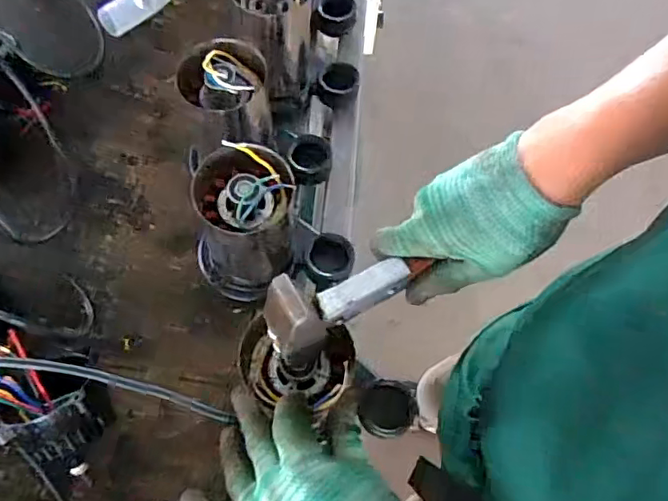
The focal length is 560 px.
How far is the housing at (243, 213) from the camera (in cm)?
56.7
